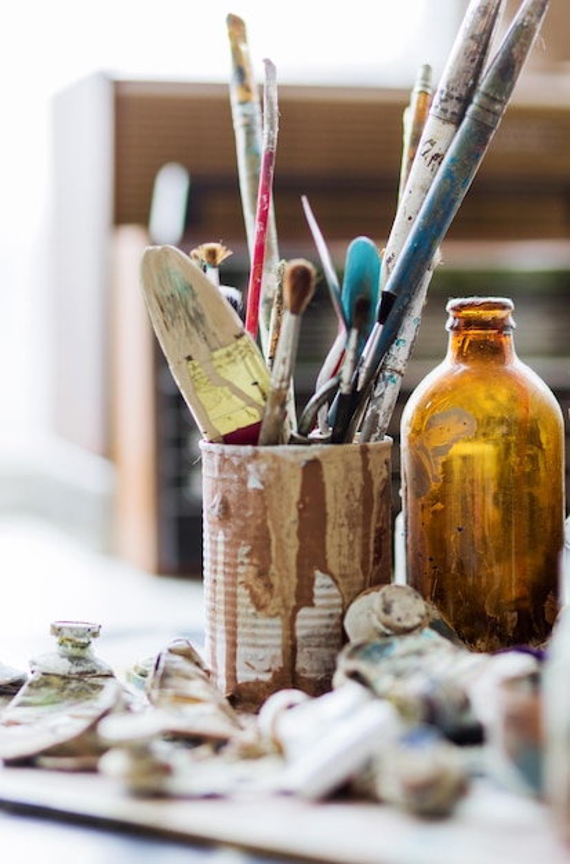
### I'd like the distance from the camera to the paint-stained tin can. I need it in centimetres. Leave out the unit.
77

### I'd like the distance from the camera to the red paintbrush handle at column 260, row 243. I need it in centimetres. Leave out the unit.
82

### I'd like the distance from the camera to the amber glass bottle. I need it in centimetres. Leave out the unit.
80

### I'd like the distance from the camera to the paintbrush at column 251, row 162. I need it in centimetres. Leave out the unit.
85

### I'd like the distance from the camera to pixel column 222, row 436. I need it in centimetres. Leave out the unit.
79

